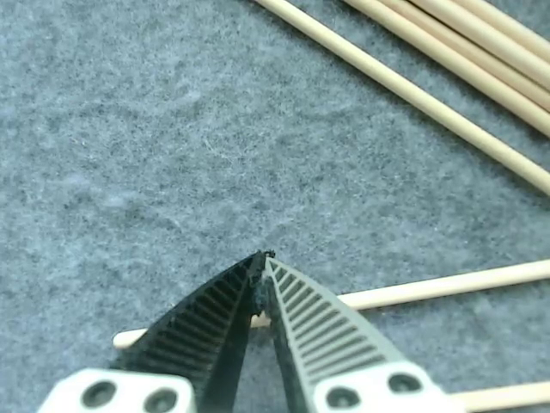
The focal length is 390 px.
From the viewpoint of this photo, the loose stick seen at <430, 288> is 123 mm away.
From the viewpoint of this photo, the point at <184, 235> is 137 mm away.
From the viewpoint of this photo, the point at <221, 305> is 101 mm away.
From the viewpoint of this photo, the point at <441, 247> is 128 mm away.
